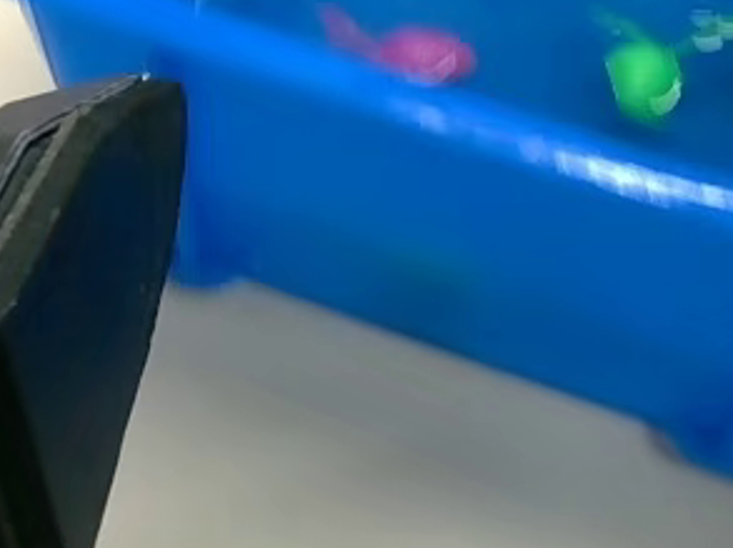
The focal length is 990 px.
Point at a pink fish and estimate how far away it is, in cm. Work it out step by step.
Position in the image: (429, 56)
Endpoints: (326, 33), (473, 65)
Apparent span = √((473 - 326)² + (65 - 33)²) = 150 px
Physical span ≈ 3.8 cm
Distance from the camera = focal length · physical span / apparent span = 990 · 3.8 / 150 = 25.1 cm
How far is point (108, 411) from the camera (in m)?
0.07
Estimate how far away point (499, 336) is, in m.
0.21
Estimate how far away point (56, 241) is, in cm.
6.4
